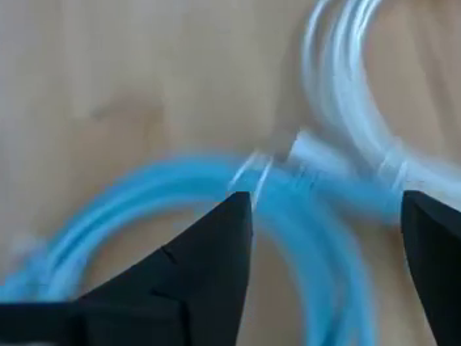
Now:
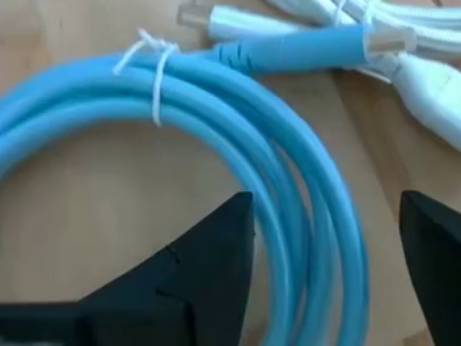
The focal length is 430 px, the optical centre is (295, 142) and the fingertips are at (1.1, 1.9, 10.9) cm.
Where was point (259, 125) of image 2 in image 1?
[317, 237]
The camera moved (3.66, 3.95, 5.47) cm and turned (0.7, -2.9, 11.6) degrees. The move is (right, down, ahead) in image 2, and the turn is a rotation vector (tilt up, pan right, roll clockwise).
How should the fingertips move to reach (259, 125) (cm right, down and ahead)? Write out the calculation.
Match in image 1: (317, 237)
Lens distortion: small
With the camera's turn undone = (317, 237) rotated by (-0.7, 2.9, -11.6) degrees = (358, 234)
Shift in y = 234 − 125 = 109 px
Pixels from centre = 234 − 142 = 92 px
Depth = (focal length × move down − pixels from centre × move ahead) ÷ shift = (430 × 3.95 − 92 × 5.47) ÷ 109 = (1698.5 − 503.24) ÷ 109 = 1195.26 ÷ 109 = 11.0 cm
Right of the camera = (x − centre x) × depth ÷ focal length = (259 − 295) × 11.0 ÷ 430 = -0.9 cm
Down from the camera = (y − centre y) × depth ÷ focal length = (125 − 142) × 11.0 ÷ 430 = -0.4 cm
From the fingertips = (right, down, depth) − fingertips = (-0.9, -0.4, 11.0) − (1.1, 1.9, 10.9) = (-2.0, -2.3, 0.1) cm
Would the fingertips close on that exact spot? no
